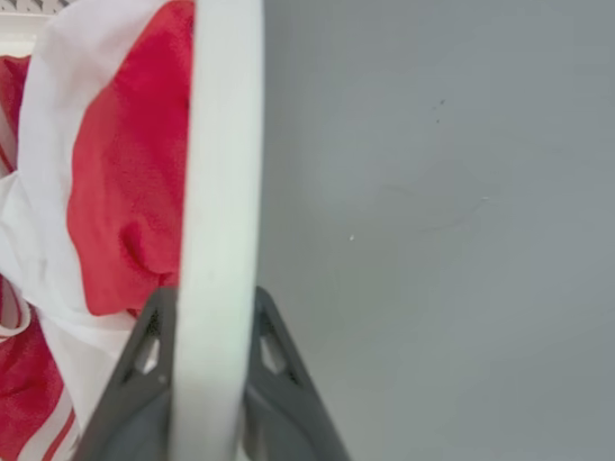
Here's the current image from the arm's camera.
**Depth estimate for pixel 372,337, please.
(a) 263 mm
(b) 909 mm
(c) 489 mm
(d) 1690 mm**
(a)

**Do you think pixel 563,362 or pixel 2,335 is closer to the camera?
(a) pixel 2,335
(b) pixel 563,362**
(a)

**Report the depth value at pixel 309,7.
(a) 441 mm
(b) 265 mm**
(b)

